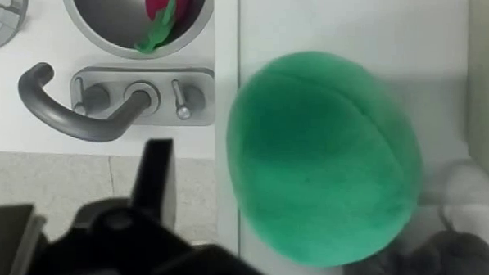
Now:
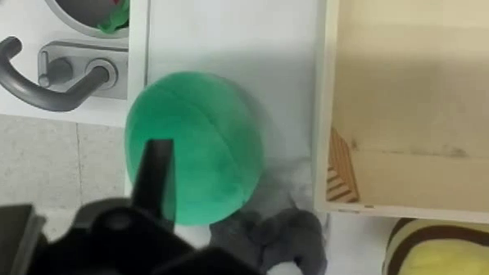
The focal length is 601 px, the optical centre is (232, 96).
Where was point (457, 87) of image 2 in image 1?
out of view
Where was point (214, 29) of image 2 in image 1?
out of view
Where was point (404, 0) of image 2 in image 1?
out of view
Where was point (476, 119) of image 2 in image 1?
out of view
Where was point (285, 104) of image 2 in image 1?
[432, 90]
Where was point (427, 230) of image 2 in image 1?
out of view
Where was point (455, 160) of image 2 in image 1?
out of view
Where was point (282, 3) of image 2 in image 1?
out of view
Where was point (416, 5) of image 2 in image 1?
out of view
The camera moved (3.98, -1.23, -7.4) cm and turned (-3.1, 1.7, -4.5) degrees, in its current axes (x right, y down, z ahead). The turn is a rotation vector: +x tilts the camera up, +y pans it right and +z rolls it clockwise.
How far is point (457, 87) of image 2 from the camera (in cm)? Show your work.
In image 1: out of view, so can't triangulate
Estimated depth ≈ 27.5 cm
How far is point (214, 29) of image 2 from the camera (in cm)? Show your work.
In image 1: out of view, so can't triangulate
Estimated depth ≈ 28.6 cm
